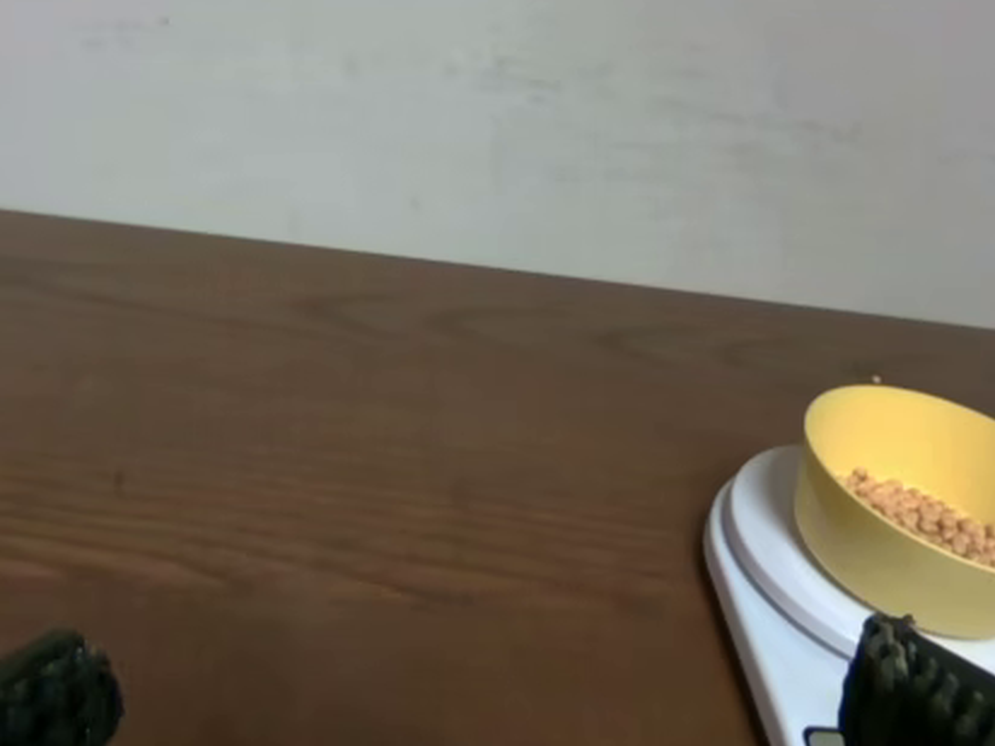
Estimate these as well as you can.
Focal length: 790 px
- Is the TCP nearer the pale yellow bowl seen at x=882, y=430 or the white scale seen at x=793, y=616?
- The white scale.
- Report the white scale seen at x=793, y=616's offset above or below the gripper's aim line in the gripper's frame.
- 5.4 inches down.
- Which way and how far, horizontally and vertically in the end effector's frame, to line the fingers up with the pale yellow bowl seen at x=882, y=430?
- 7.3 inches to the right, 4.0 inches down.
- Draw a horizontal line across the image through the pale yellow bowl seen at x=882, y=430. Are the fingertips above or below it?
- Below.
